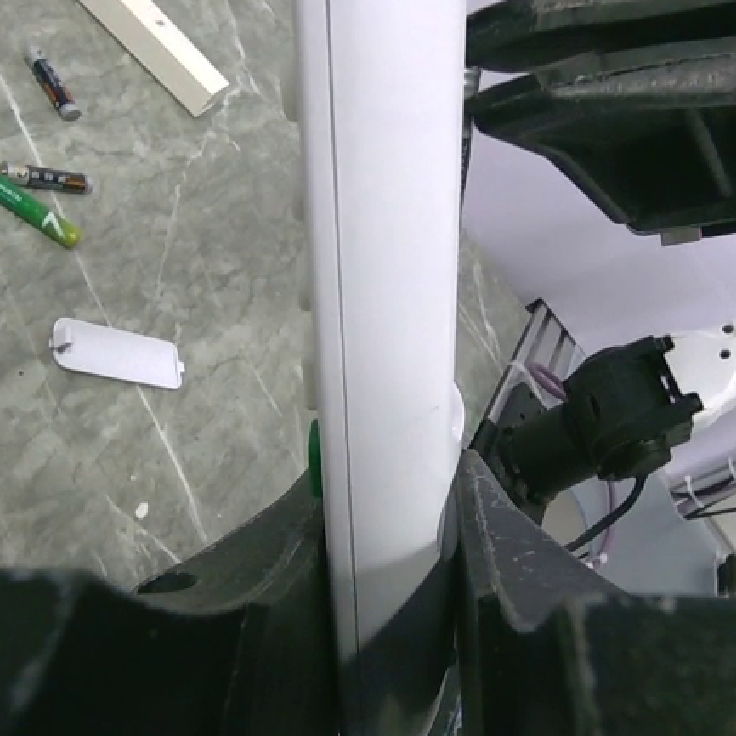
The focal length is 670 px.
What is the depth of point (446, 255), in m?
0.08
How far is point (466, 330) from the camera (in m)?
0.61
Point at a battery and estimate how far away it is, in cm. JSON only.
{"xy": [48, 77], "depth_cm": 35.9}
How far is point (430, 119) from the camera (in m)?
0.07
